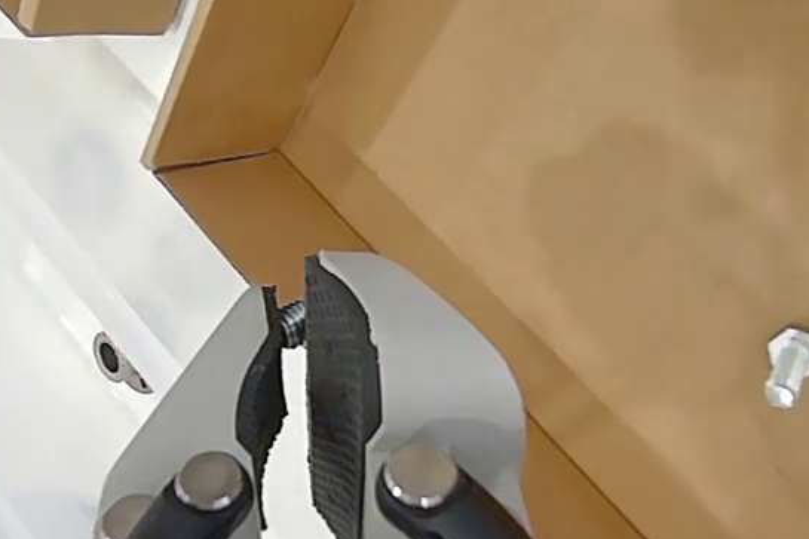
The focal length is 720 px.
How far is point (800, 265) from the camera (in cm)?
19.4
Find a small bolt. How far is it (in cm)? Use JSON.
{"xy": [799, 349], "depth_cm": 19.2}
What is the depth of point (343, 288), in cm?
11.6
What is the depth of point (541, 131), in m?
0.23
